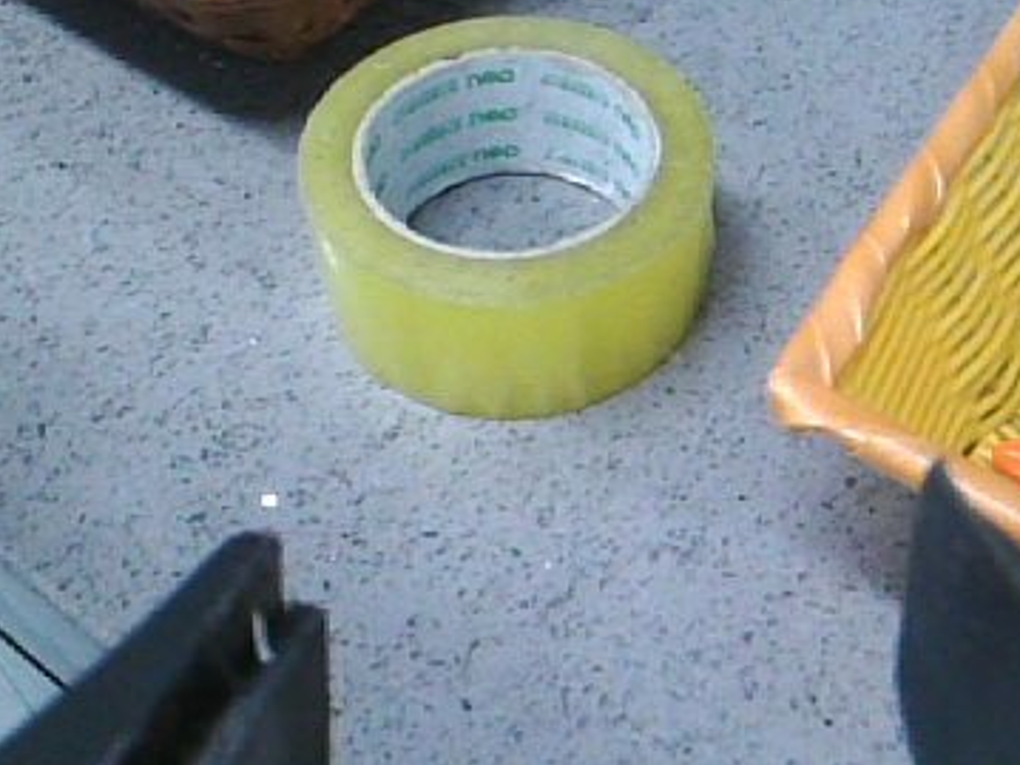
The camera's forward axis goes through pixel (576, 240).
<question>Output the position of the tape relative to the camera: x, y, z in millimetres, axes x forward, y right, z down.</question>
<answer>[345, -24, 23]</answer>
